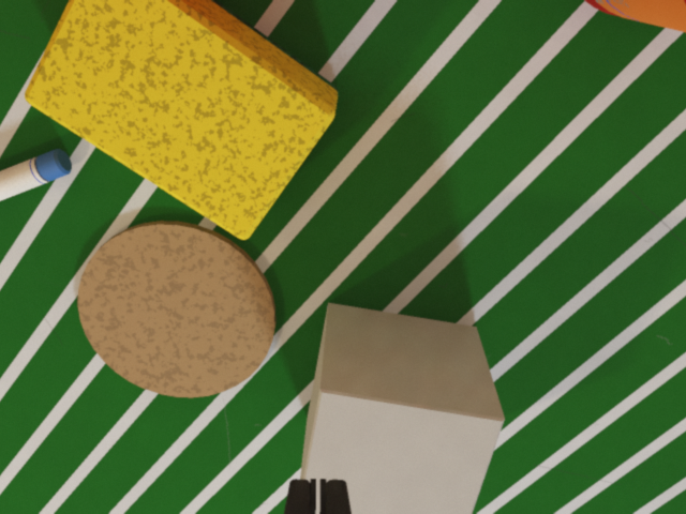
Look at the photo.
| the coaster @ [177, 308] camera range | 27.7 cm |
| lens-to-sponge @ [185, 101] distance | 20.3 cm |
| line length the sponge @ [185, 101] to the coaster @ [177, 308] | 10.5 cm |
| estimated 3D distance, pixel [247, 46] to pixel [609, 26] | 12.6 cm |
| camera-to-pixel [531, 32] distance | 23.1 cm |
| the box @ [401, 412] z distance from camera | 22.4 cm |
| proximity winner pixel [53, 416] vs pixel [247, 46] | pixel [247, 46] |
